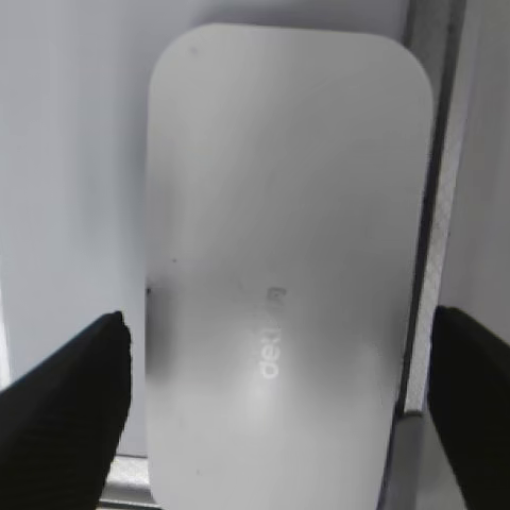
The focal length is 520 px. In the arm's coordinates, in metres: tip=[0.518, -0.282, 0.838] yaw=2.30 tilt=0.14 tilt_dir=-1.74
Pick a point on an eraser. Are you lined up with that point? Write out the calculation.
Eraser: pixel (287, 287)
Spot straight below the gripper: (279, 331)
Offset right in the picture ≈ 0.002 m
Offset up in the picture ≈ 0.011 m
Picture right, in the arm's axes = (cos(yaw), sin(yaw)) = (cos(2.30), sin(2.30)) = (-0.666, 0.746)
Picture up, in the arm's axes = (-sin(yaw), cos(yaw)) = (-0.746, -0.666)
Move = offset right × picture right + offset up × picture up = 0.002 × (-0.666, 0.746) + 0.011 × (-0.746, -0.666) = (-0.010, -0.006) m
Target = tip + move = (0.518, -0.282) + (-0.010, -0.006) = (0.508, -0.288) m
Length of the move = √((-0.010)² + (-0.006)²) = 0.012 m
Lined up (within 0.02 m)? 0.012 < 0.02, so yes
